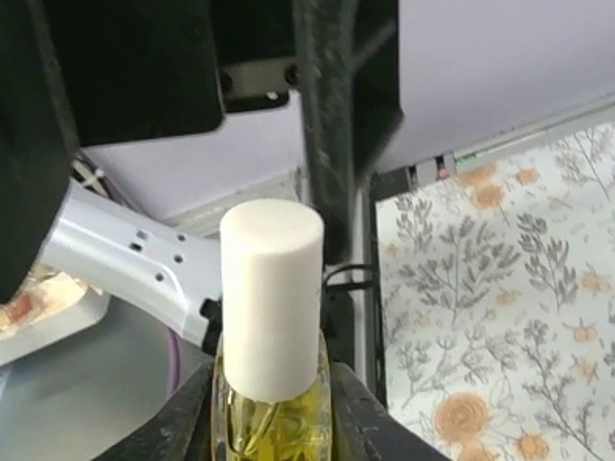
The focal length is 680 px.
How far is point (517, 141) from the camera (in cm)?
65.9
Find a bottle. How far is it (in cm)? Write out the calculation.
Pixel: (269, 377)
Opposite edges: (214, 378), (328, 378)
Size in pixels = 328 - 214 = 114 px
Real size ~ 1.9 cm
Depth = focal length * real size / size in pixels = 680 * 1.9 / 114 = 11.3 cm
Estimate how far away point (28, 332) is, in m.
0.772
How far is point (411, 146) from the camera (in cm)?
73.9
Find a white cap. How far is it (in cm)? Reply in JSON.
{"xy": [269, 227], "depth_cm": 9.8}
